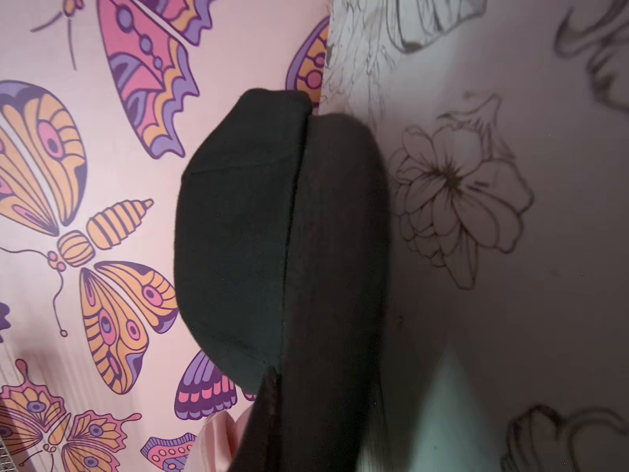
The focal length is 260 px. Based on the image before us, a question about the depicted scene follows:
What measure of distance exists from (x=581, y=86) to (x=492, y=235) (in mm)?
37

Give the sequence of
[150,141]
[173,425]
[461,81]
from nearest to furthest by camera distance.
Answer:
1. [461,81]
2. [150,141]
3. [173,425]

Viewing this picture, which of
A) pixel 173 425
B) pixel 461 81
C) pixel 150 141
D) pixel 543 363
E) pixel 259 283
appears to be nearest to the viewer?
pixel 543 363

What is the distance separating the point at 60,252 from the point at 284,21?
1.003 feet

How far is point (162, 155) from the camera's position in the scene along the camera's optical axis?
9.45 inches

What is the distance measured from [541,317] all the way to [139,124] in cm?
28.8

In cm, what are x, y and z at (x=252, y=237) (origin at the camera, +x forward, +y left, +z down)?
(12.1, 2.9, 0.0)

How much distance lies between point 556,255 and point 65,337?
43.2 cm

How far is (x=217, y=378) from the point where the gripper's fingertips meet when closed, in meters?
0.34

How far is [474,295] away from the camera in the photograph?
3.57 inches

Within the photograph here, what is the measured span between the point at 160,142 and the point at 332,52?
169 millimetres

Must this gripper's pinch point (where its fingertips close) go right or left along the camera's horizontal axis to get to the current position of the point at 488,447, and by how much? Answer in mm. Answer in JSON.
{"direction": "right", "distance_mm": 62}

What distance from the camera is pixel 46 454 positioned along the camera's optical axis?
0.35m

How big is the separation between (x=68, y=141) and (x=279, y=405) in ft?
0.93

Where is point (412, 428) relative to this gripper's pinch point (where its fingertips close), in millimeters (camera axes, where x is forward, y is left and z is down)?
(21, -50, 25)

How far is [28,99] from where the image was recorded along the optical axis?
0.638 feet

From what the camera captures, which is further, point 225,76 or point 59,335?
point 59,335

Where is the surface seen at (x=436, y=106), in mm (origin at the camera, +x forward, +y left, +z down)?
(107, -46, -47)

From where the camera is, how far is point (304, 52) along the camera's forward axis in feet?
0.78

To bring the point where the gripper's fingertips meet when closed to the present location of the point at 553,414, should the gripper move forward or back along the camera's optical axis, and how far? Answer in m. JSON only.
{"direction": "back", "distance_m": 0.023}

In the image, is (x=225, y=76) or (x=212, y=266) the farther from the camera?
(x=225, y=76)

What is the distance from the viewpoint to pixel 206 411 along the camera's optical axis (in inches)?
15.55

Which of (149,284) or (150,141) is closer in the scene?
(150,141)

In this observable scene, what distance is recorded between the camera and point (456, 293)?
96mm

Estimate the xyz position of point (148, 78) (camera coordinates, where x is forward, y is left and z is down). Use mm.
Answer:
(213, 145, -128)

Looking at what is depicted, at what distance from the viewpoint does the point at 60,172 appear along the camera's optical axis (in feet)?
0.73

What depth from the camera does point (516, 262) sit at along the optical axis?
0.08m
